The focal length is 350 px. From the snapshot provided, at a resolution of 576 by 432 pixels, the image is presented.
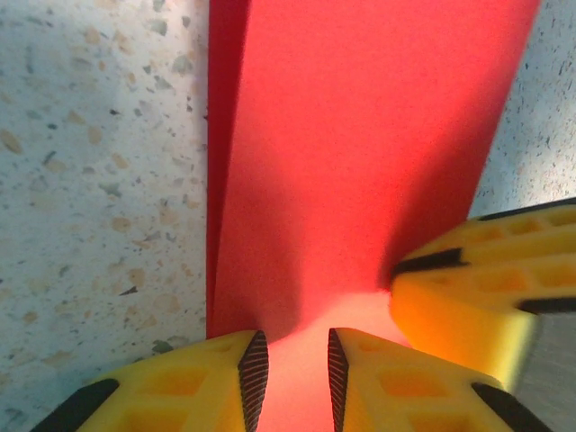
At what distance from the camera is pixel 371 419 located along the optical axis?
0.052 m

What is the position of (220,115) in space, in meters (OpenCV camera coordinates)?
(-0.013, -0.020, 0.069)

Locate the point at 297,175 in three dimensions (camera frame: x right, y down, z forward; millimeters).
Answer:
(2, -9, 82)

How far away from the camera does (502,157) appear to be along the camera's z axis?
0.478 feet

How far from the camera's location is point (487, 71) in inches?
4.09

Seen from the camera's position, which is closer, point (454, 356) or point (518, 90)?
point (454, 356)

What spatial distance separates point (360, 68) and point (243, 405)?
0.258 ft

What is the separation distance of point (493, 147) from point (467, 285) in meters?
0.077

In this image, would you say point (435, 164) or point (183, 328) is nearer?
point (183, 328)

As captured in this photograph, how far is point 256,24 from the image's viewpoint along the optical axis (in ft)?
0.218

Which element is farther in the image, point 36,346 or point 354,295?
point 354,295

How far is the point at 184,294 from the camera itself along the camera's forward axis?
3.00 inches

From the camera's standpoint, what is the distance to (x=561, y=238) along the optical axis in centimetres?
9.5

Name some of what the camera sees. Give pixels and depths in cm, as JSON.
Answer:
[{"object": "flat red paper", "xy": [360, 135], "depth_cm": 8.8}]

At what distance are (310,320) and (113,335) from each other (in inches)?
2.01

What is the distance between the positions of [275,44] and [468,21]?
0.060 m

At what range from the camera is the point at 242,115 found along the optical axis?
2.78 inches

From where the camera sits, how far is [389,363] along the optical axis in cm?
6.9
